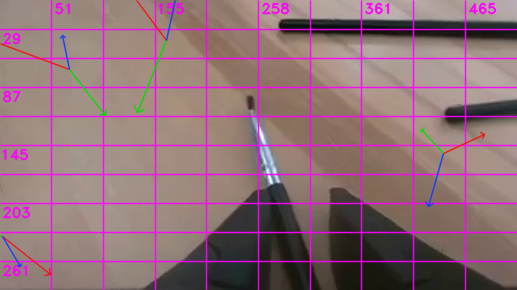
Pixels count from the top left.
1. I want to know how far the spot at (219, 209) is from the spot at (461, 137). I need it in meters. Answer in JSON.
{"result_m": 0.072}
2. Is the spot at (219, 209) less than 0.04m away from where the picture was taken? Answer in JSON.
{"result": false}
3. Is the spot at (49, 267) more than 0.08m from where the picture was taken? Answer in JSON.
{"result": true}
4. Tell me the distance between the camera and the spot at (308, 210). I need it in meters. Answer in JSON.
{"result_m": 0.105}
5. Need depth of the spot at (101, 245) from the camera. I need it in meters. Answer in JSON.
{"result_m": 0.106}
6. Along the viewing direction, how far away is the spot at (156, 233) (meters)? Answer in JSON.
{"result_m": 0.107}
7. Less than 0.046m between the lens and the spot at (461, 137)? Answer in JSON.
{"result": false}
